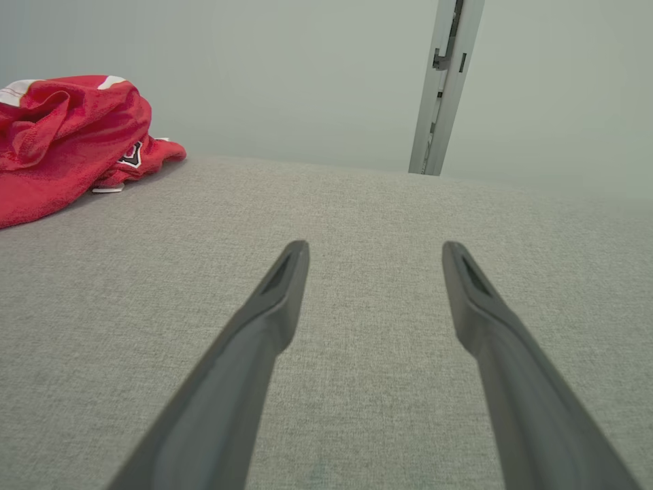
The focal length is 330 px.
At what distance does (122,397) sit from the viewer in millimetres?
191

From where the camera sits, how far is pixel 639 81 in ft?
1.93

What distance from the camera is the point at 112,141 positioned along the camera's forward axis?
354 millimetres

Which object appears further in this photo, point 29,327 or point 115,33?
point 115,33

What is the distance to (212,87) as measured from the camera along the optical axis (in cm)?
66.6

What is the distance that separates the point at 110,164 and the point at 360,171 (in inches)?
10.94

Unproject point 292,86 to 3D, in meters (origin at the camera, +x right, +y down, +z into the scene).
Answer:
(-0.065, -0.313, 0.653)

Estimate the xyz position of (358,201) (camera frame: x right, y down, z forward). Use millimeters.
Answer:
(35, -47, 355)

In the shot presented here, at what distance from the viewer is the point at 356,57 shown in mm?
615

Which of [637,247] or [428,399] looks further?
[637,247]

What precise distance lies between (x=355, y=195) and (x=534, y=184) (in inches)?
23.55

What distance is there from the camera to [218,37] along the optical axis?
61.2cm

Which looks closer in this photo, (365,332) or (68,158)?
(365,332)

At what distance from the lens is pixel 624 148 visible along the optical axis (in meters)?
0.67

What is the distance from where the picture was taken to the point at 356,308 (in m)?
0.24

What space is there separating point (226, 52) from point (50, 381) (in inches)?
24.12

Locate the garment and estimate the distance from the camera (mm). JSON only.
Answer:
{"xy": [45, 143], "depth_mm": 308}

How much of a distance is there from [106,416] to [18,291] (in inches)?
5.27
